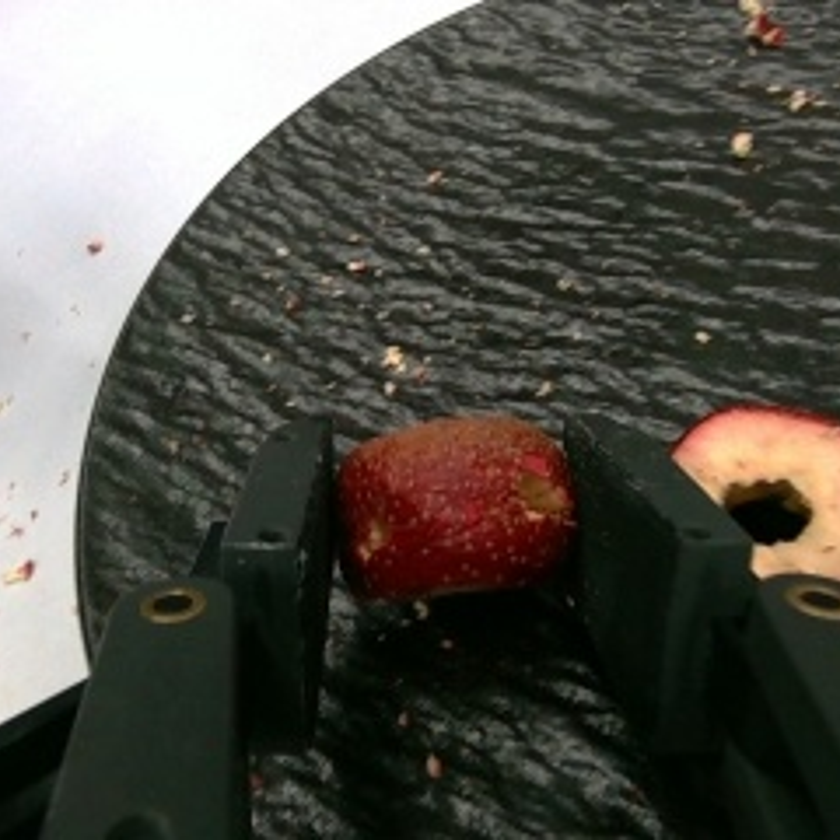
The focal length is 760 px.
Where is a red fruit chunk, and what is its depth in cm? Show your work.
Pixel: (453, 488)
Endpoints: (340, 518), (569, 492)
Apparent size = √((569 - 340)² + (518 - 492)²) = 230 px
Actual size ≈ 2.8 cm
Distance = focal length · actual size / apparent size = 760 · 2.8 / 230 = 9.3 cm
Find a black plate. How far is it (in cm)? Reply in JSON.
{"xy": [498, 215], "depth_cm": 15.5}
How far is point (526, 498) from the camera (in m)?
0.09
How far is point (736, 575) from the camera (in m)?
0.07
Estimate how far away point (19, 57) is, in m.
0.30
